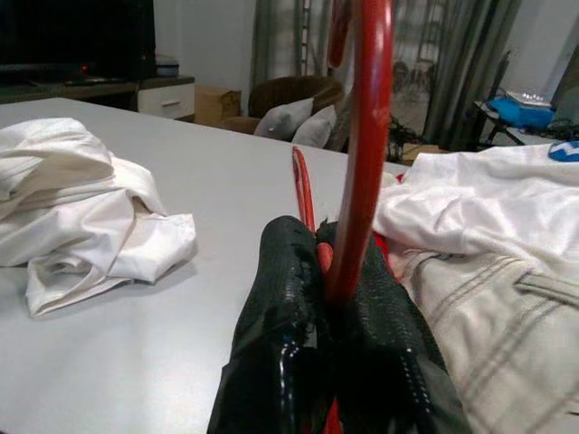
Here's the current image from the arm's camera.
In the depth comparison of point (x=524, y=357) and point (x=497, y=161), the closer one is point (x=524, y=357).
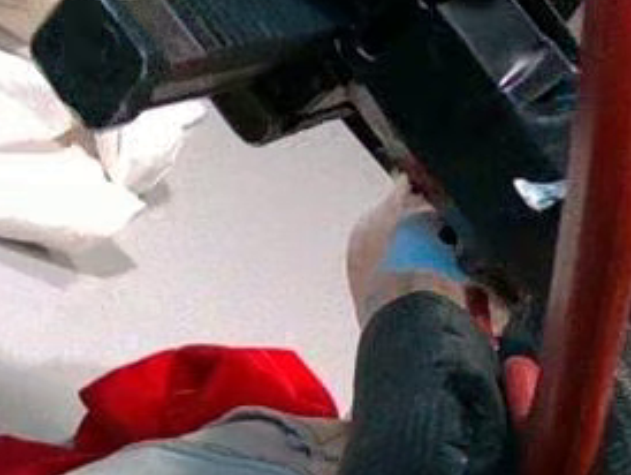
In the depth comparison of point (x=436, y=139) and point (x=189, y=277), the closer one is point (x=436, y=139).
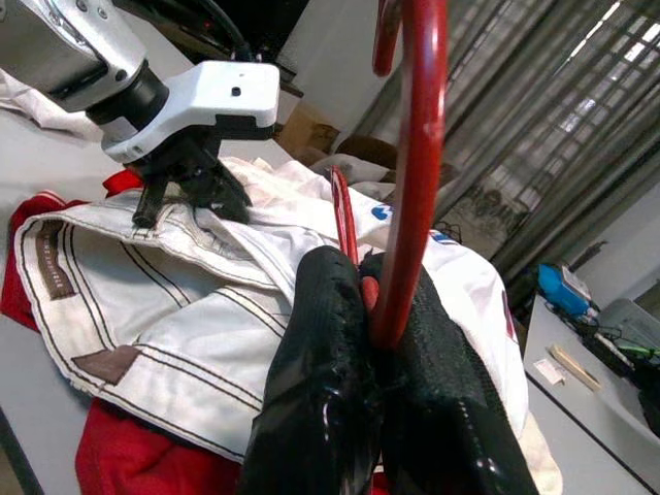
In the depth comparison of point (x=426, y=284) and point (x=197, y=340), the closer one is point (x=426, y=284).
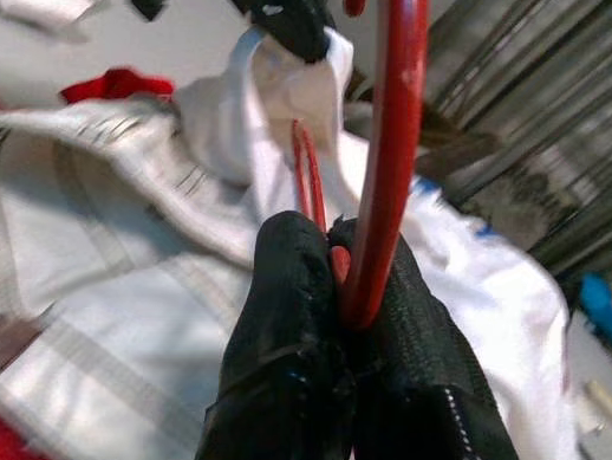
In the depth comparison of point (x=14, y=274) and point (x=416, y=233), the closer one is point (x=14, y=274).
